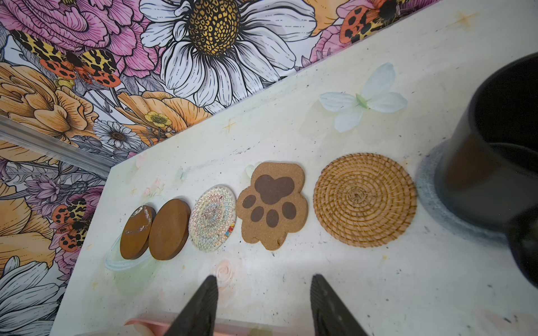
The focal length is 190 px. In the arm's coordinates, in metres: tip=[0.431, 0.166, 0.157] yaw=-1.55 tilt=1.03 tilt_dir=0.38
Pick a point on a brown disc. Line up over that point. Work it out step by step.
Brown disc: at (169, 235)
Where the gripper would land: (329, 281)
Offset right in the picture ≈ -0.281 m
Offset up in the picture ≈ 0.074 m
Picture right, in the arm's axes = (cos(yaw), sin(yaw)) = (cos(-1.55), sin(-1.55)) = (0.021, -1.000)
Picture up, in the arm's axes = (-sin(yaw), cos(yaw)) = (1.000, 0.021)
Move = offset right · picture right + offset up · picture up = -0.281 · (0.021, -1.000) + 0.074 · (1.000, 0.021) = (0.068, 0.283) m
Goal = tip + move = (0.431, 0.166) + (0.068, 0.283) = (0.499, 0.449) m
Length of the move = √(0.068² + 0.283²) = 0.291 m
Already lined up (within 0.02 m)? 0.291 ≥ 0.02, so no
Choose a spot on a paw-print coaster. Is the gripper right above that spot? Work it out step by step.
Paw-print coaster: at (271, 207)
Where the gripper would land: (329, 281)
Offset right in the picture ≈ -0.065 m
Offset up in the picture ≈ 0.089 m
Picture right, in the arm's axes = (cos(yaw), sin(yaw)) = (cos(-1.55), sin(-1.55)) = (0.021, -1.000)
Picture up, in the arm's axes = (-sin(yaw), cos(yaw)) = (1.000, 0.021)
Move = offset right · picture right + offset up · picture up = -0.065 · (0.021, -1.000) + 0.089 · (1.000, 0.021) = (0.088, 0.067) m
Goal = tip + move = (0.431, 0.166) + (0.088, 0.067) = (0.519, 0.233) m
Length of the move = √(0.088² + 0.067²) = 0.111 m
Lined up (within 0.02 m)? 0.111 ≥ 0.02, so no
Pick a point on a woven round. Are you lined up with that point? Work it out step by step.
Woven round: at (365, 191)
Where the gripper would land: (329, 281)
Offset right in the picture ≈ 0.056 m
Offset up in the picture ≈ 0.087 m
Picture right, in the arm's axes = (cos(yaw), sin(yaw)) = (cos(-1.55), sin(-1.55)) = (0.021, -1.000)
Picture up, in the arm's axes = (-sin(yaw), cos(yaw)) = (1.000, 0.021)
Move = offset right · picture right + offset up · picture up = 0.056 · (0.021, -1.000) + 0.087 · (1.000, 0.021) = (0.088, -0.054) m
Goal = tip + move = (0.431, 0.166) + (0.088, -0.054) = (0.519, 0.112) m
Length of the move = √(0.088² + (-0.054)²) = 0.103 m
Lined up (within 0.02 m)? 0.103 ≥ 0.02, so no
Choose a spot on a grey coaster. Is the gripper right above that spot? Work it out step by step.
Grey coaster: at (440, 211)
Where the gripper would land: (329, 281)
Offset right in the picture ≈ 0.114 m
Offset up in the picture ≈ 0.055 m
Picture right, in the arm's axes = (cos(yaw), sin(yaw)) = (cos(-1.55), sin(-1.55)) = (0.021, -1.000)
Picture up, in the arm's axes = (-sin(yaw), cos(yaw)) = (1.000, 0.021)
Move = offset right · picture right + offset up · picture up = 0.114 · (0.021, -1.000) + 0.055 · (1.000, 0.021) = (0.057, -0.113) m
Goal = tip + move = (0.431, 0.166) + (0.057, -0.113) = (0.488, 0.053) m
Length of the move = √(0.057² + (-0.113)²) = 0.127 m
Lined up (within 0.02 m)? 0.127 ≥ 0.02, so no
